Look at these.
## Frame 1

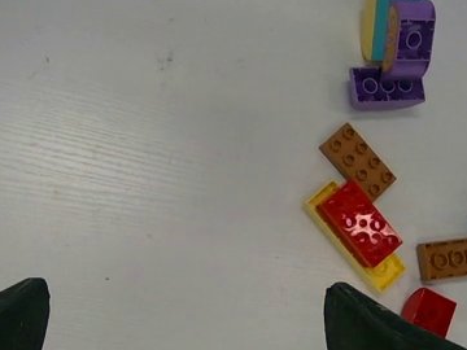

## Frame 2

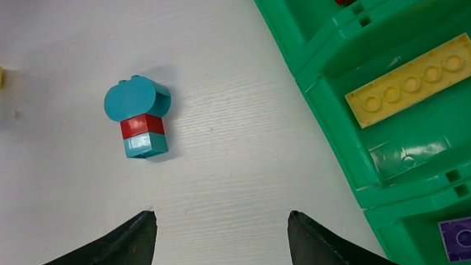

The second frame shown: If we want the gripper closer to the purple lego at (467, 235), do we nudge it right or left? right
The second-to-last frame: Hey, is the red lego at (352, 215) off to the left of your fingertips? no
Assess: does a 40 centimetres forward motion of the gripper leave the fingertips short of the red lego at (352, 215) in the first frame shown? no
